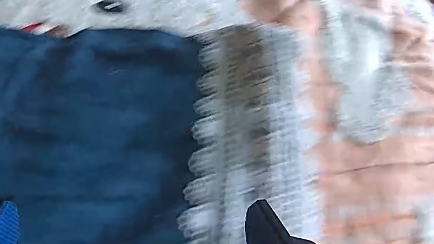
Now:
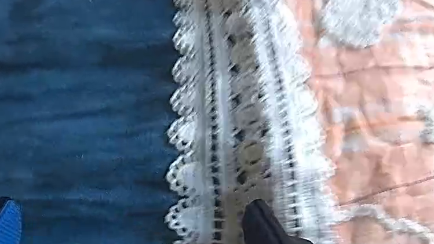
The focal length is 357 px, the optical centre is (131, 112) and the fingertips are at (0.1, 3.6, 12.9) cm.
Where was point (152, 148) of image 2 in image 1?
[164, 233]
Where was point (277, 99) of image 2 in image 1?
[287, 199]
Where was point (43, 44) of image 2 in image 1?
[68, 118]
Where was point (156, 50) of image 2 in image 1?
[176, 138]
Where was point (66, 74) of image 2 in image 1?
[88, 153]
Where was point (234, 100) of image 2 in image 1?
[246, 195]
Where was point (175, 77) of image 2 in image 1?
[191, 168]
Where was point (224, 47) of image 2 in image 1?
[243, 141]
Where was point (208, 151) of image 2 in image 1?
[215, 238]
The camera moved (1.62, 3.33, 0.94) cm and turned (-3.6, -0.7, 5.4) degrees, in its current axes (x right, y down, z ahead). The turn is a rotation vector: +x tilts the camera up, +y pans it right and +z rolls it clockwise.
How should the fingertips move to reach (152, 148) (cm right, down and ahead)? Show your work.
In image 1: (164, 233)
Lens distortion: too large to triangulate
Depth ~ 15.6 cm
Right of the camera = (x - centre x) * depth / focal length = (152 - 131) * 15.6 / 357 = 0.9 cm
Down from the camera = (y - centre y) * depth / focal length = (148 - 112) * 15.6 / 357 = 1.6 cm
Offset = (right, down, depth) - fingertips = (0.9, 1.6, 15.6) - (0.1, 3.6, 12.9) = (0.8, -2.0, 2.7) cm
Would closing now pinch that exact spot? no
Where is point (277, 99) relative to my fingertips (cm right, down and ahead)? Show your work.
In image 1: (287, 199)
Lens distortion: too large to triangulate
Depth ~ 15.2 cm
Right of the camera ~ 6.6 cm
Down from the camera ~ -0.6 cm
Offset = (right, down, depth) - fingertips = (6.6, -0.6, 15.2) - (0.1, 3.6, 12.9) = (6.5, -4.2, 2.3) cm
Would closing now pinch that exact spot? no
